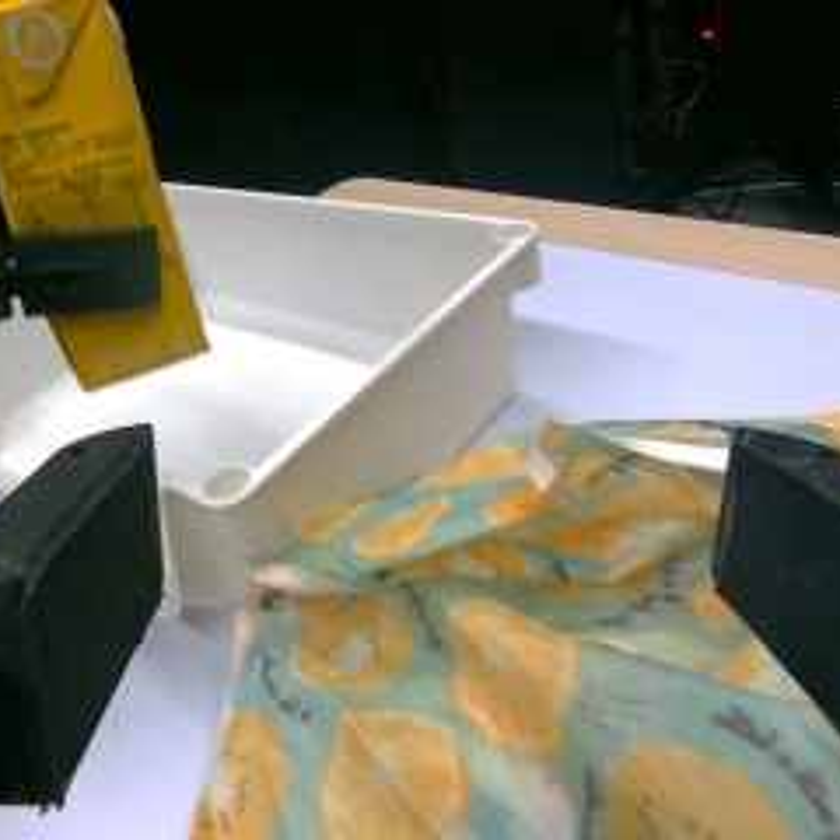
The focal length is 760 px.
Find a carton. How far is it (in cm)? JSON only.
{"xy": [64, 173], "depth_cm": 20.7}
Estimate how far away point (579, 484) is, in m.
0.249
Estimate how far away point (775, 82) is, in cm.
167.1
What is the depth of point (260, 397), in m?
0.418
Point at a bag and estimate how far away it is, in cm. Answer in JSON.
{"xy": [505, 593], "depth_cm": 24.4}
